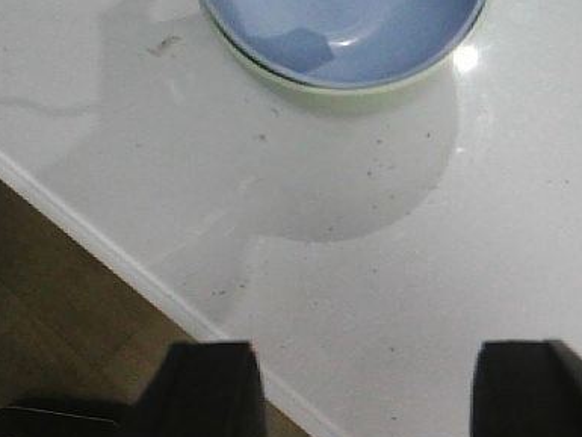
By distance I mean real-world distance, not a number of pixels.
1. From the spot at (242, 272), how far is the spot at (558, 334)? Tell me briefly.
Somewhere around 5.7 inches.
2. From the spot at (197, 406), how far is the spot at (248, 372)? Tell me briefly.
Somewhere around 0.4 inches.
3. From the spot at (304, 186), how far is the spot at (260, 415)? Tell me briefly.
Somewhere around 10.1 inches.
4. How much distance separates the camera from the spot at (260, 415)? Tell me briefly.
About 4.3 inches.
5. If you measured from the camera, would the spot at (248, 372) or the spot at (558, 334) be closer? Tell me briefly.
It's the spot at (248, 372).
